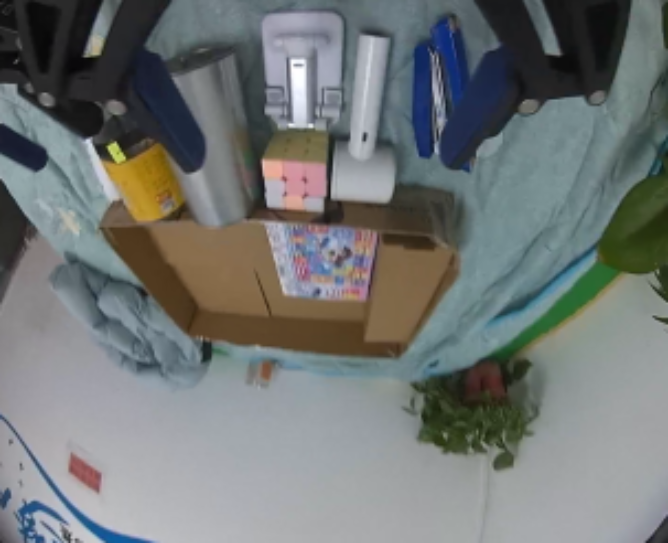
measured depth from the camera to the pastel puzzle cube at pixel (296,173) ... 27 cm.
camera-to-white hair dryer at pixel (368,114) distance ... 23 cm.
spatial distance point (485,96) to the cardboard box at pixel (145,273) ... 57 cm.
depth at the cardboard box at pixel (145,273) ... 46 cm.
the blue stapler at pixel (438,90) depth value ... 21 cm.
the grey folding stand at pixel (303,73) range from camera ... 21 cm.
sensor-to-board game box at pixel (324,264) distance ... 42 cm.
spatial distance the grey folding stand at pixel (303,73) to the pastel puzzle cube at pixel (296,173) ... 10 cm.
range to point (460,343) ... 69 cm.
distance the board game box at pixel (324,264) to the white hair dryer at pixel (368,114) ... 23 cm.
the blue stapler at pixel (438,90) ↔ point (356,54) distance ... 8 cm.
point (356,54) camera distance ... 21 cm.
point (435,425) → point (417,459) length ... 18 cm.
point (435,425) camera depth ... 89 cm.
